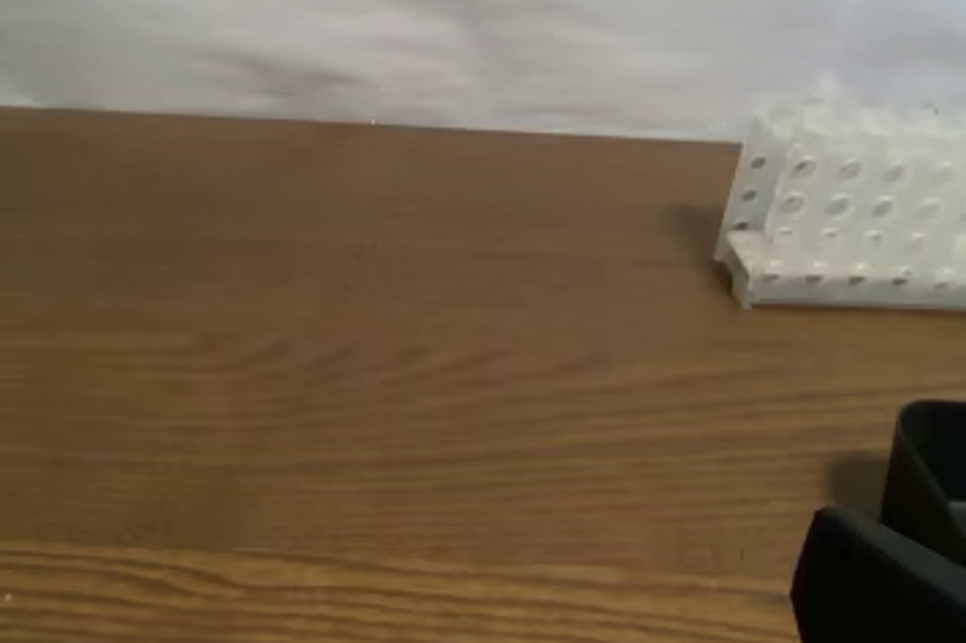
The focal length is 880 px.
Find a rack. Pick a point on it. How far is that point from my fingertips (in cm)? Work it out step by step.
Where the fingertips would meet: at (363, 561), depth ~ 9.6 cm
Rack: at (937, 215), depth ~ 43.7 cm
Ahead = object depth - fingertip depth = 43.7 - 9.6 = 34.1 cm
Right of the fingertips ~ 28.8 cm
Down from the fingertips ~ -4.6 cm
Distance = sqrt(ahead**2 + right**2 + down**2) = sqrt(34.1**2 + 28.8**2 + (-4.6)**2) = 44.9 cm
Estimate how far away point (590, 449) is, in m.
0.36
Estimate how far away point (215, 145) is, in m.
0.60
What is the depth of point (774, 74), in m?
0.61
